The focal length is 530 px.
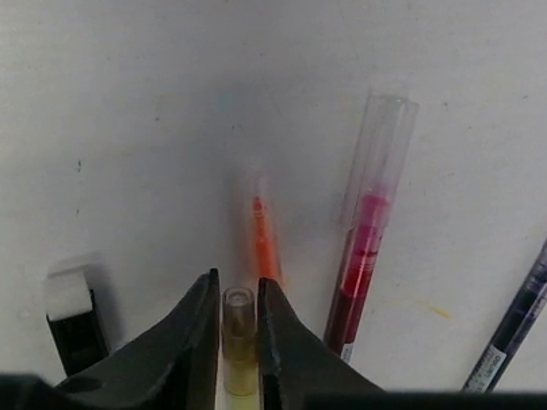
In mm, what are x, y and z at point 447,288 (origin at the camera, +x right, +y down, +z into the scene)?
(66, 32, 200)

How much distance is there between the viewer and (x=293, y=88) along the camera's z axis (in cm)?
14.9

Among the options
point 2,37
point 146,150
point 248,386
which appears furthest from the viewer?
point 248,386

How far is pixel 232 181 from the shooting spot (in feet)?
0.498

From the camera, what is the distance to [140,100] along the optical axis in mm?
135

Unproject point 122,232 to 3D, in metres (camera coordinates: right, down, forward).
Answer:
(-0.042, 0.008, 0.145)

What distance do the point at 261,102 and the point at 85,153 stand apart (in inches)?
1.91

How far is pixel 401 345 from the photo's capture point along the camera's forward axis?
201 mm

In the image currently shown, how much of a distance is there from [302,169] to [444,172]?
53 mm

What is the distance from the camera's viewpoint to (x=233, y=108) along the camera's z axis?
0.144 meters

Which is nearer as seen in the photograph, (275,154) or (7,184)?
(7,184)

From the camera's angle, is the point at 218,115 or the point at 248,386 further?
the point at 248,386

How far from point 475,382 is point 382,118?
129mm

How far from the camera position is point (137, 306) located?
155 mm

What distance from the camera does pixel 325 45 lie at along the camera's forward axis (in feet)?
0.485

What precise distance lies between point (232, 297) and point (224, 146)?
47 mm

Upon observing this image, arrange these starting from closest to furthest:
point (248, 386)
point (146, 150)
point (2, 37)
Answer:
point (2, 37) → point (146, 150) → point (248, 386)

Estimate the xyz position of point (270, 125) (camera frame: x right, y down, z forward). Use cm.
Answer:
(-0.1, -2.2, 15.0)

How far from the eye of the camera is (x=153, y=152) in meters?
0.141

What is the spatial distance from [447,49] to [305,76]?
4.7 cm

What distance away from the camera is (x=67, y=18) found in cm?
12.2

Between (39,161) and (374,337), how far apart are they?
0.129 meters
